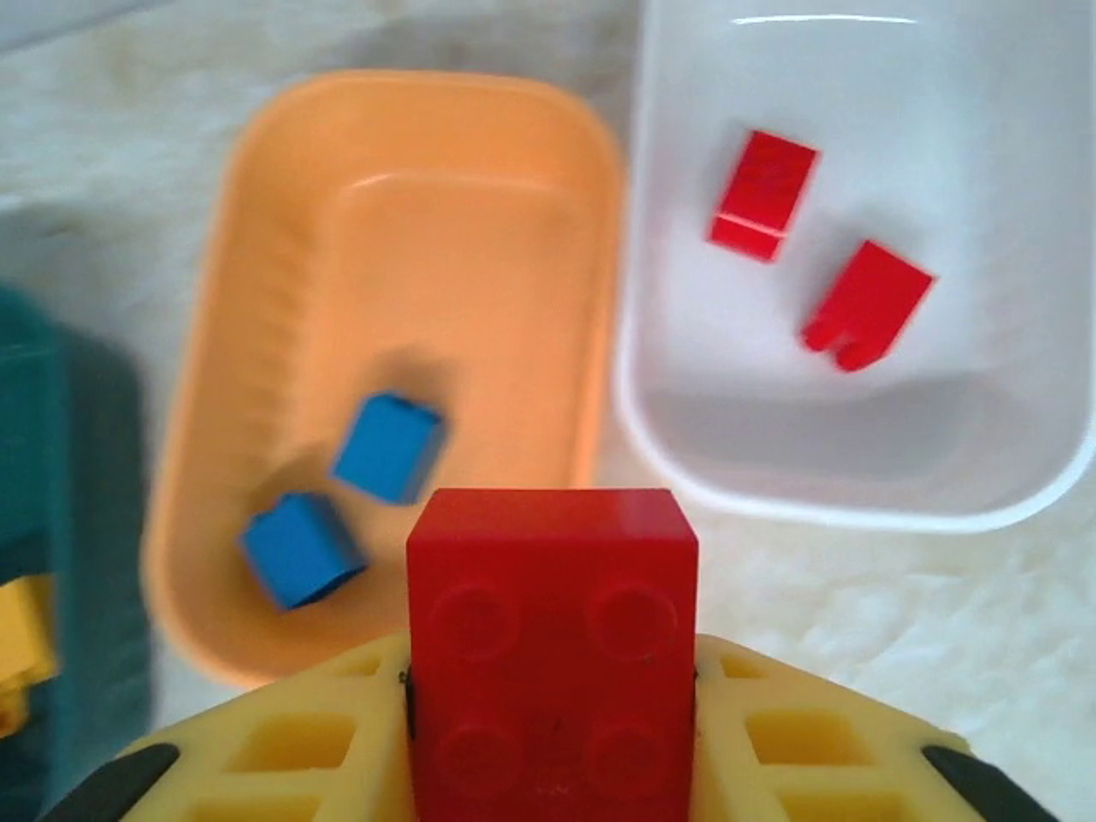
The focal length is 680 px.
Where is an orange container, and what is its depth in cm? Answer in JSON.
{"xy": [420, 223], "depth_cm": 32.5}
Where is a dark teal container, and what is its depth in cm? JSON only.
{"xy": [71, 394], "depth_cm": 27.3}
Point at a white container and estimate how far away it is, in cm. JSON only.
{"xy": [946, 110], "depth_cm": 29.8}
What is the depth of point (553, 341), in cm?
30.9
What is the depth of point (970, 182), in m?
0.290
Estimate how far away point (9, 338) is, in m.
0.330
